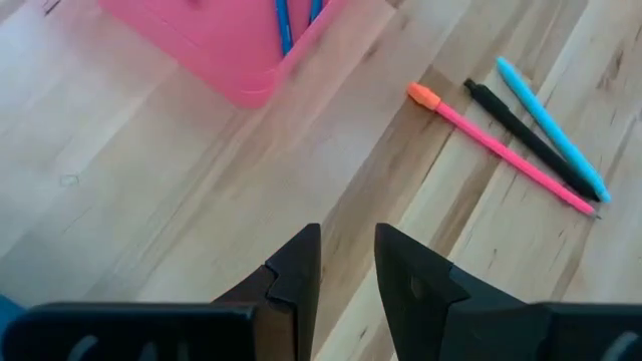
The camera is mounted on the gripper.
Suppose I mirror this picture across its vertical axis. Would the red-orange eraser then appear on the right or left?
left
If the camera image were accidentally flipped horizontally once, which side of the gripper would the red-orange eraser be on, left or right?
left
